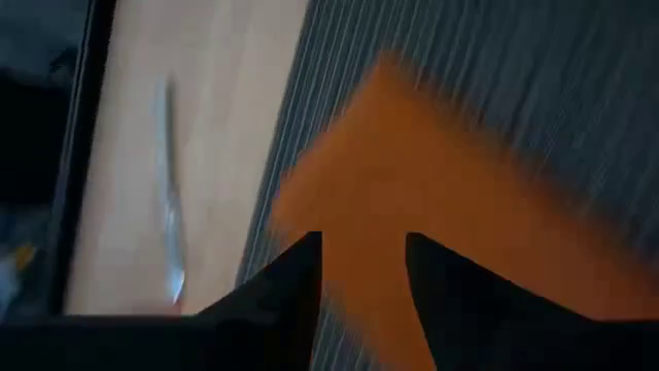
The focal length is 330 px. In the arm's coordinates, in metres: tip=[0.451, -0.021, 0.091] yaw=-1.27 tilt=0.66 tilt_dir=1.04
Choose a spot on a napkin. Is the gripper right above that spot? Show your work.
Napkin: at (443, 196)
Where the gripper would land: (424, 239)
Gap right in the picture ≈ 0.012 m
Gap up in the picture ≈ 0.023 m
Picture right, in the arm's axes = (cos(yaw), sin(yaw)) = (cos(-1.27), sin(-1.27)) = (0.296, -0.955)
Picture up, in the arm's axes = (-sin(yaw), cos(yaw)) = (0.955, 0.296)
Move = gap right · picture right + gap up · picture up = 0.012 · (0.296, -0.955) + 0.023 · (0.955, 0.296) = (0.026, -0.005) m
New position = tip + move = (0.451, -0.021) + (0.026, -0.005) = (0.477, -0.026) m
Distance to move = √(0.026² + (-0.005)²) = 0.026 m
Lined up (within 0.02 m)? 0.026 ≥ 0.02, so no
